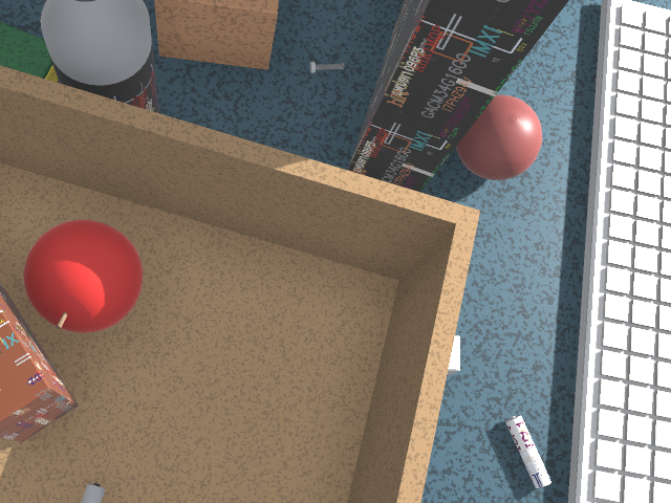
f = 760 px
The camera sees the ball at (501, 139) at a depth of 48.9 centimetres.
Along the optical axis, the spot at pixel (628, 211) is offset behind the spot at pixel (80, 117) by 14.8 centimetres.
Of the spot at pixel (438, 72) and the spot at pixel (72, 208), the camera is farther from the spot at pixel (72, 208).
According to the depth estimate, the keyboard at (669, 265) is 52.4 centimetres from the camera.
